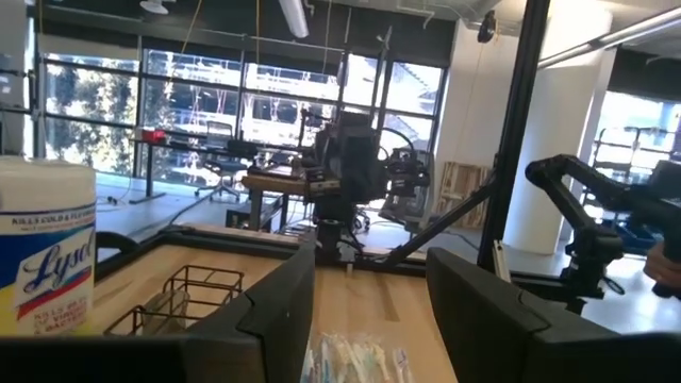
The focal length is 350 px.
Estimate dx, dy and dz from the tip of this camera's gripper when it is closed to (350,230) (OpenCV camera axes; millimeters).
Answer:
(8, 60, 667)

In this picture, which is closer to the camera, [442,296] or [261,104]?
[442,296]

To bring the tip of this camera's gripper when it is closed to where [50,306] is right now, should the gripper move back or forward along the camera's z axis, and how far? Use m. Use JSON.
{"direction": "forward", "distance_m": 0.192}

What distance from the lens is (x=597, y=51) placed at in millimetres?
3841

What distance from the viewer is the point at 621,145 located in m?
4.224

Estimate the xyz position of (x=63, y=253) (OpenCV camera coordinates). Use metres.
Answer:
(-0.250, 0.053, 0.305)

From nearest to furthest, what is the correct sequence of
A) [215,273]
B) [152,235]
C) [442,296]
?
1. [442,296]
2. [215,273]
3. [152,235]

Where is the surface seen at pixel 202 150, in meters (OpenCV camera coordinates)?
(-1.670, -0.531, 4.107)

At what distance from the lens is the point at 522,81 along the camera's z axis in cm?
72.1

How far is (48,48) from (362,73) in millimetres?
3930

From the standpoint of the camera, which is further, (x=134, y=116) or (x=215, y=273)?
(x=134, y=116)

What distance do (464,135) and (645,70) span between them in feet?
7.453

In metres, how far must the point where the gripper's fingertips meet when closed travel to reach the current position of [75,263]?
0.335

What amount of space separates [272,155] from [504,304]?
13.274 feet

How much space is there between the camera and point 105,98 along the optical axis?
432.6cm

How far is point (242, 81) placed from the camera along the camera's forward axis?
4.363 metres

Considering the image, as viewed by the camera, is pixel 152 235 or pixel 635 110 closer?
pixel 152 235

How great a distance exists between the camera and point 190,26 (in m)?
4.311

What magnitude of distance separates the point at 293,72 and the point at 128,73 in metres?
2.096

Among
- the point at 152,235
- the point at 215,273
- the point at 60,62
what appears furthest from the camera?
the point at 60,62

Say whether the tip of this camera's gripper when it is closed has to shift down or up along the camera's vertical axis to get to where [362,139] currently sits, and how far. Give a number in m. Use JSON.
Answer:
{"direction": "up", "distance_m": 0.113}

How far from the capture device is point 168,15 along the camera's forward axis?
4.287 meters

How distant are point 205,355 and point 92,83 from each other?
216.26 inches

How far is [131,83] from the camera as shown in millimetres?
4339

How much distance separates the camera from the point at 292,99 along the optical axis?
4377 millimetres

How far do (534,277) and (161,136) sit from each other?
4.368 meters

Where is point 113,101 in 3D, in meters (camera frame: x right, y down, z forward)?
(-2.909, -1.185, 4.334)
